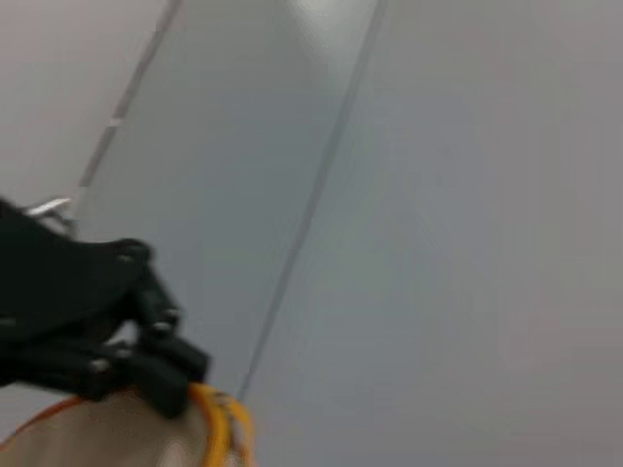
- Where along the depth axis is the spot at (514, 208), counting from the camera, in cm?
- ~51.8 centimetres
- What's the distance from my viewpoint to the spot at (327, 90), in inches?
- ~27.4 inches
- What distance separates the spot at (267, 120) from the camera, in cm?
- ~72.2 centimetres
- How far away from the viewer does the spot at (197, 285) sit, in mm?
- ~667 millimetres
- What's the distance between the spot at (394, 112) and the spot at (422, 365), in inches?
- ~10.8 inches
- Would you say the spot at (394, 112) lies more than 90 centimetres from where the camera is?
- No
